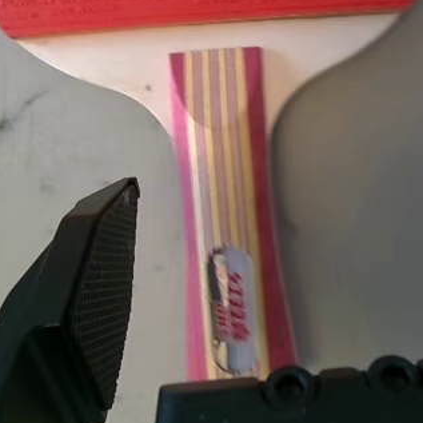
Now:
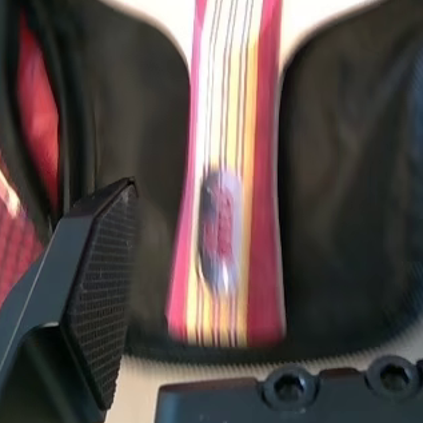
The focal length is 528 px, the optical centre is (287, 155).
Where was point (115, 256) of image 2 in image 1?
on the gripper
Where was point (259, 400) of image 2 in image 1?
on the gripper
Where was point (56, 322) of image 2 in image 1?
on the gripper
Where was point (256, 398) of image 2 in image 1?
on the gripper
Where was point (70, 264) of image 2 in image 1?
on the gripper
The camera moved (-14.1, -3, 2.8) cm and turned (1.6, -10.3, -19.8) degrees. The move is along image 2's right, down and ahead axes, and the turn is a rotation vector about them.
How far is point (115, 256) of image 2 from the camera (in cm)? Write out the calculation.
Same point in image 1: it moves with the camera, so can't triangulate
Depth by eye ≈ 10.3 cm
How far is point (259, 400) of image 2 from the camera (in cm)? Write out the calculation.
Same point in image 1: it moves with the camera, so can't triangulate
Depth by eye ≈ 6.1 cm
